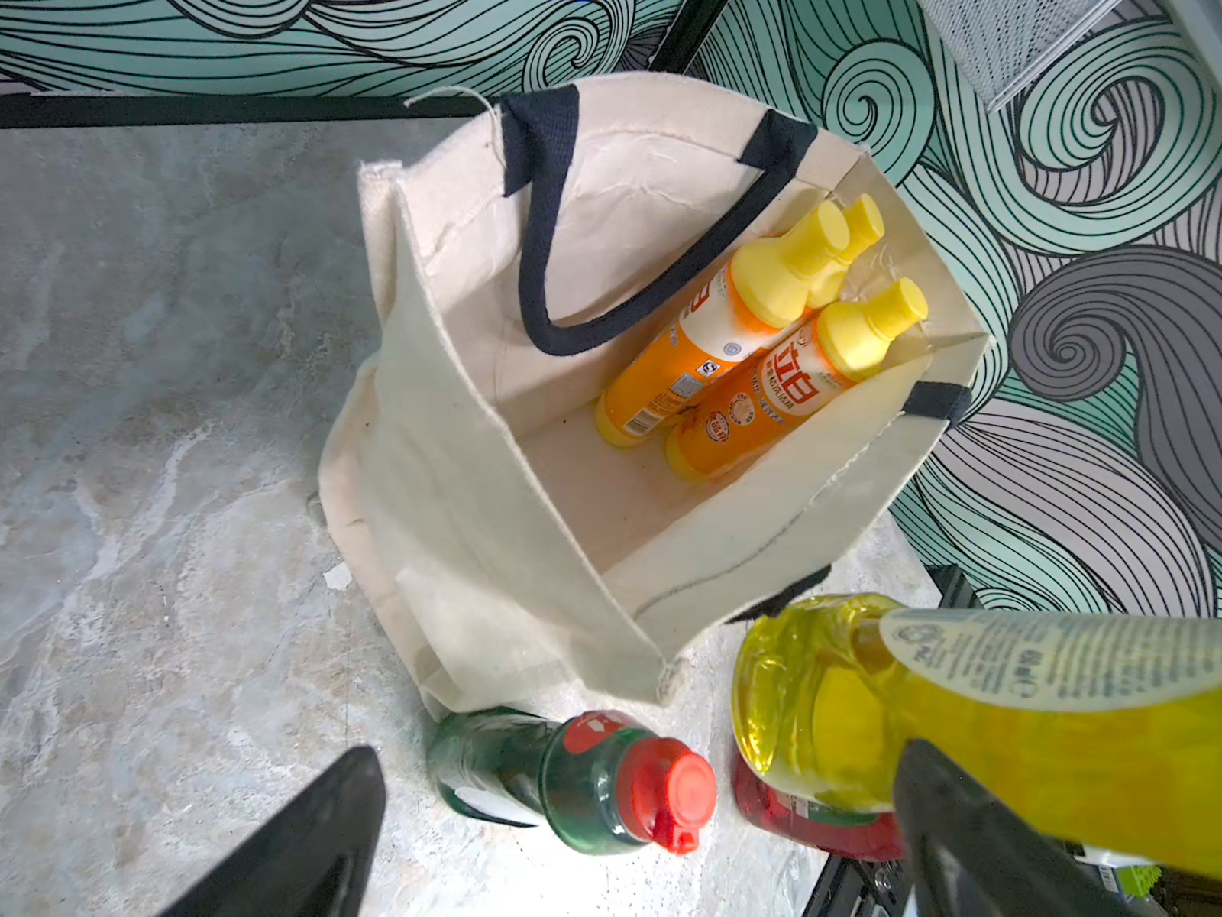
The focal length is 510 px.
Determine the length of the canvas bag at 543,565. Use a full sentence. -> Measured end to end, the canvas bag at 543,565 is approximately 40.6 cm.
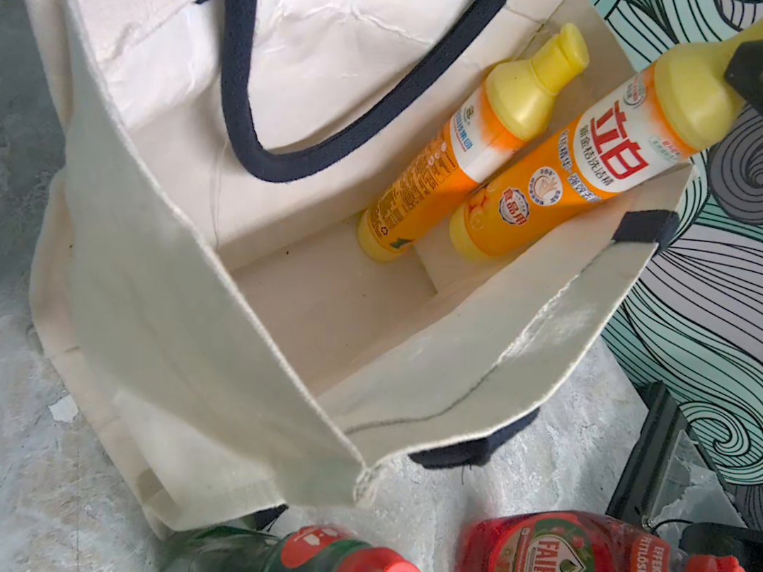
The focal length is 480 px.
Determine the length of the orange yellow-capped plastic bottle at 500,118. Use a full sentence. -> Measured end to end, the orange yellow-capped plastic bottle at 500,118 is approximately 22.9 cm.
